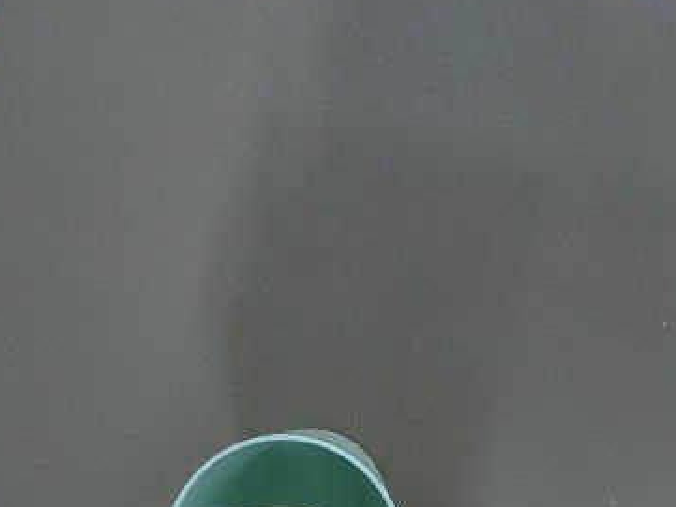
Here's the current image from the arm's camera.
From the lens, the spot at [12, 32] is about 0.37m away.
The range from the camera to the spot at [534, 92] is 0.35m.
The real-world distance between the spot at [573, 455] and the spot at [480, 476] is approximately 0.04m.
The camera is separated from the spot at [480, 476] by 0.35m.
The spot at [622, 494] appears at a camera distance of 0.34m.
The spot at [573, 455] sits 0.34m from the camera.
